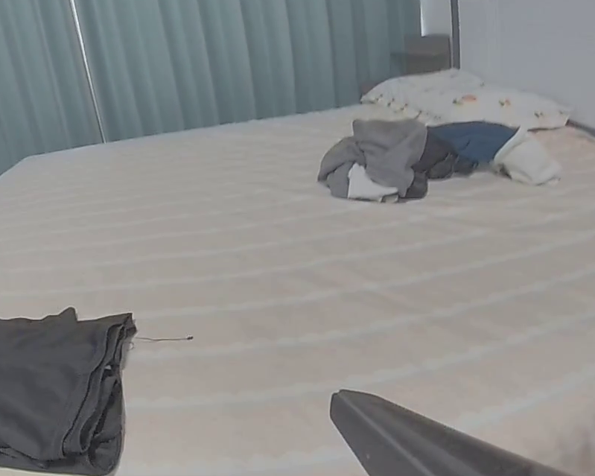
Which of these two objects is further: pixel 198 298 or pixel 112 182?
pixel 112 182

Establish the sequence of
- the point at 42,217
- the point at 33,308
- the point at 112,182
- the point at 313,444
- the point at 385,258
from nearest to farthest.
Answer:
the point at 313,444, the point at 33,308, the point at 385,258, the point at 42,217, the point at 112,182

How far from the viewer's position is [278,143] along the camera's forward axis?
3.954 feet

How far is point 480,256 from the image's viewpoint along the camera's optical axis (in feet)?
2.009

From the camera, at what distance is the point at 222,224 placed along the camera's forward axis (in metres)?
0.729

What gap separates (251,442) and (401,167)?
57.6 centimetres

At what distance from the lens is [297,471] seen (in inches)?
12.73

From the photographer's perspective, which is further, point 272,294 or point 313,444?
point 272,294

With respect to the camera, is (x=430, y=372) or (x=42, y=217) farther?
(x=42, y=217)

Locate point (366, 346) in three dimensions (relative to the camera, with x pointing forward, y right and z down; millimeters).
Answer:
(457, 81, 122)

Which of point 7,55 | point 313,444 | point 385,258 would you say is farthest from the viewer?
point 7,55

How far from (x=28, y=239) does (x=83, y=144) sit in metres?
1.188

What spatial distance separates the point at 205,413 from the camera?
1.194 feet

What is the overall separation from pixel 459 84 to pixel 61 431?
4.957 feet

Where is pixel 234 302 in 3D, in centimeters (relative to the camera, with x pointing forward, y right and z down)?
(52.6, -8.2, 8.8)

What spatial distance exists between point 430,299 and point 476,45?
1415 mm

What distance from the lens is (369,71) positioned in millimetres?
1955

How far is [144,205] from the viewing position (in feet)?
2.708

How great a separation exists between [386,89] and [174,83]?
0.949 meters

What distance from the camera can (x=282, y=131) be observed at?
1343 millimetres

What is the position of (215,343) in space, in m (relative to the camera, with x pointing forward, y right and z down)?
(0.455, -0.093, 0.127)

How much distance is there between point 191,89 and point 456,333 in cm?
163.9

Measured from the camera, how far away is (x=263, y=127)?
1.422m
